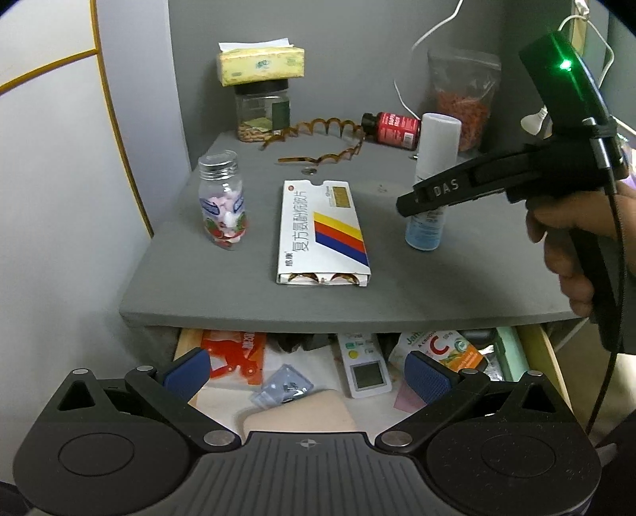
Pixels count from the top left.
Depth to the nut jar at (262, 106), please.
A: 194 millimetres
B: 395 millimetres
B
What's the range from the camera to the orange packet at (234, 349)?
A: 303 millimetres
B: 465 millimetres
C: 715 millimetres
A
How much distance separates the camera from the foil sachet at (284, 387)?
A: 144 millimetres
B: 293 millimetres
B
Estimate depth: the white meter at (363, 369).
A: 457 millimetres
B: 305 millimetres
B
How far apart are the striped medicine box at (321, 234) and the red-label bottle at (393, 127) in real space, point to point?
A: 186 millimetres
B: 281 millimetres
B
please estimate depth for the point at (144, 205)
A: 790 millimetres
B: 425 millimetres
B
